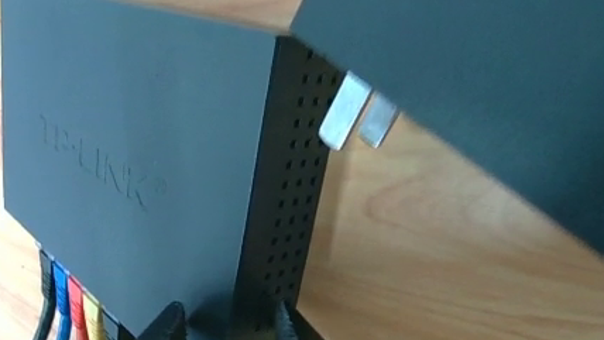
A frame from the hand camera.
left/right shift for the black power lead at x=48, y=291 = left by 8.2 cm
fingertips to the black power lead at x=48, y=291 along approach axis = 5.8 cm
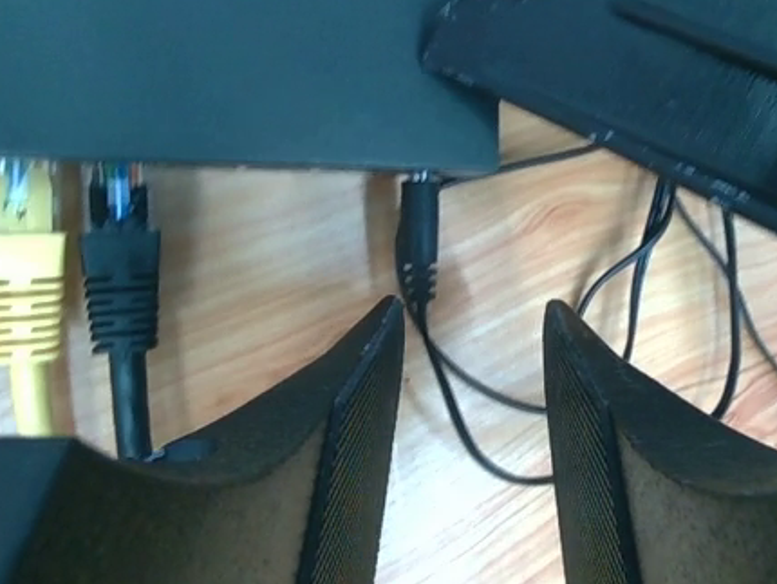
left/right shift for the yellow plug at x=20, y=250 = left by 7.4 cm
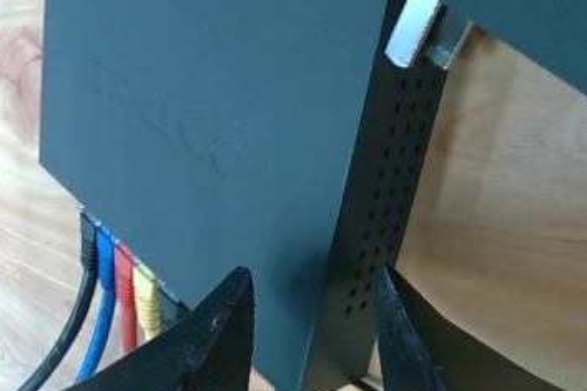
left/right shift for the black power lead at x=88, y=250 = left by 8.8 cm
